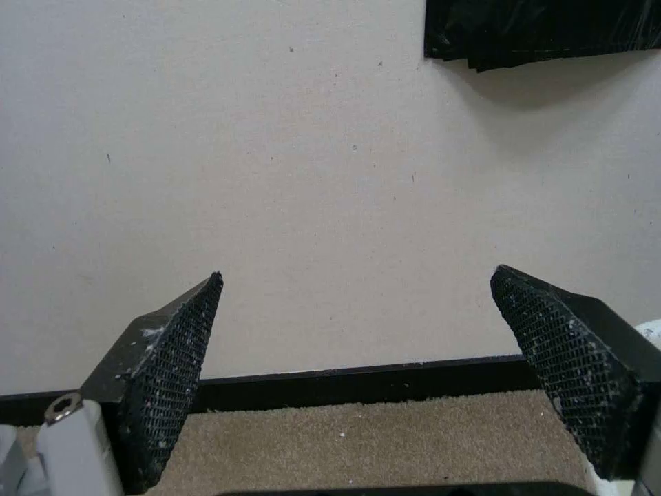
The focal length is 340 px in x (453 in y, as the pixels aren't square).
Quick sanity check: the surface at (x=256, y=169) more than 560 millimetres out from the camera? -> no
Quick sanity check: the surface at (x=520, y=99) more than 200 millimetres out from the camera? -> yes
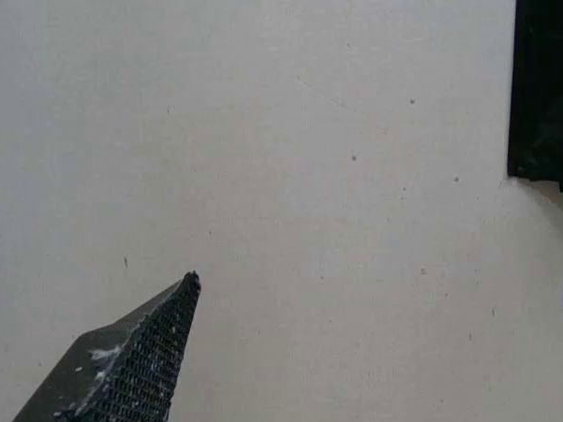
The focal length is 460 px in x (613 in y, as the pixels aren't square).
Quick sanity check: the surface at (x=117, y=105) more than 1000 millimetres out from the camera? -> no
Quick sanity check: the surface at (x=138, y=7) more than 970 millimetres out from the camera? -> no
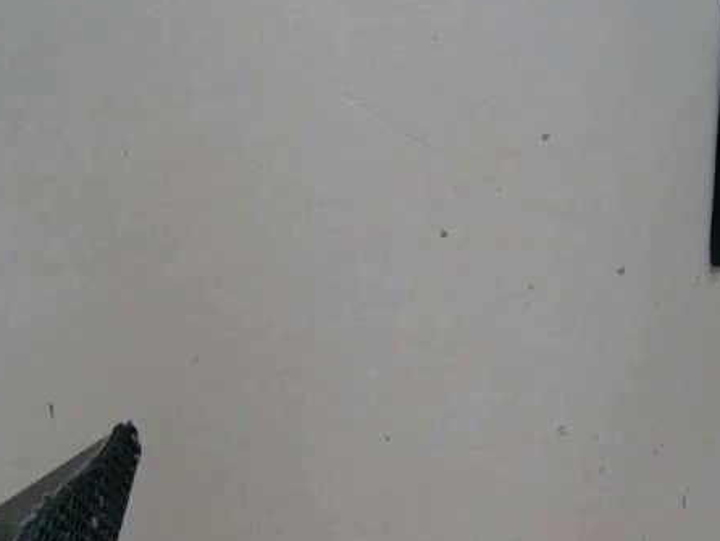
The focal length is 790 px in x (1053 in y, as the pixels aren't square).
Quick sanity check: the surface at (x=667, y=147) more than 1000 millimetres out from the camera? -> no
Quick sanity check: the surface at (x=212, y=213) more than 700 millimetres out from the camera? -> no
